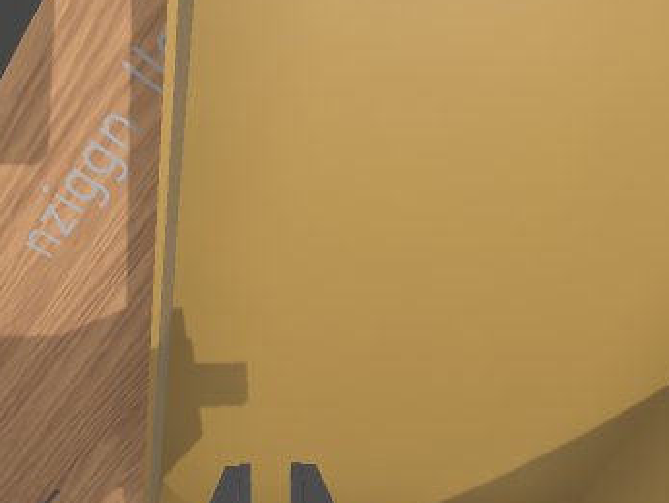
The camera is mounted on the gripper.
Find the depth of the tray at x=512, y=197. I need it in cm. Format: JSON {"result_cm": 20.3}
Find the depth of pixel x=384, y=408. I need it in cm. Format: JSON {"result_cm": 24.7}
Find the depth of pixel x=604, y=307. I need it in cm. Format: JSON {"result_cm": 23.1}
